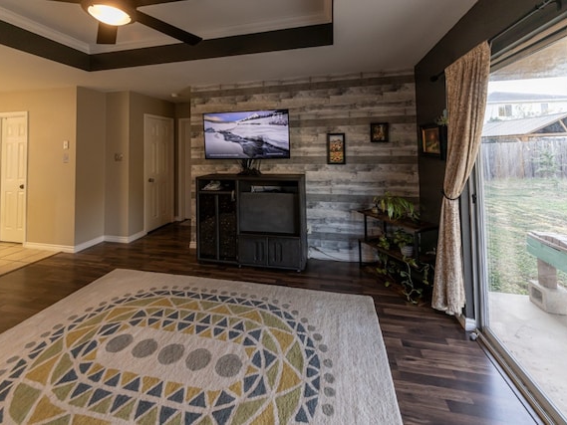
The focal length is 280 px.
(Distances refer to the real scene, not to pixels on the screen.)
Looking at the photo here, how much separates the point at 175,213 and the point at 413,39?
523cm

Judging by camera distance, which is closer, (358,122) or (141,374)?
(141,374)

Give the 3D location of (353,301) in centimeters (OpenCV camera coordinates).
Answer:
(66, 84, 267)

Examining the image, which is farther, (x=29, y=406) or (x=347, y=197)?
(x=347, y=197)

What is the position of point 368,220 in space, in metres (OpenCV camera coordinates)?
(1.11, 0.10, 3.72)

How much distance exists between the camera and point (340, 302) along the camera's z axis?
264 centimetres

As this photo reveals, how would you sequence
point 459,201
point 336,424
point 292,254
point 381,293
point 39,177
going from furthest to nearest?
point 39,177
point 292,254
point 381,293
point 459,201
point 336,424

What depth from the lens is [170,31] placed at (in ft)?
6.52

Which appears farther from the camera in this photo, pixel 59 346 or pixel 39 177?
pixel 39 177

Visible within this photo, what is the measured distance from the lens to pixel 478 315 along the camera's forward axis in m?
2.23

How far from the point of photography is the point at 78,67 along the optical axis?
327 centimetres

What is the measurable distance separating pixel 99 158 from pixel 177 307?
132 inches

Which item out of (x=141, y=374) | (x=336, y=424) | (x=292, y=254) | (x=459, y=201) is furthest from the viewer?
(x=292, y=254)

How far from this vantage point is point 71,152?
4065 mm

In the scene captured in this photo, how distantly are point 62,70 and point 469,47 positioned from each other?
167 inches

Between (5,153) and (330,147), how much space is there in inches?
203

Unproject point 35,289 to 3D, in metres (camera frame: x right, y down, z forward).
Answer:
(-2.60, 0.80, 2.87)

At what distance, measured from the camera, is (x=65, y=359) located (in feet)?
5.80

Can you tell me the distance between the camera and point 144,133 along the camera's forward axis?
4.87 meters

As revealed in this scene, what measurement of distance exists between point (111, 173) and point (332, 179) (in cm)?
362

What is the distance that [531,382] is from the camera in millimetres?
1650

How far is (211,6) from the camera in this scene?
2.47 m

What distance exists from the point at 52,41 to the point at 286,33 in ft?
8.26
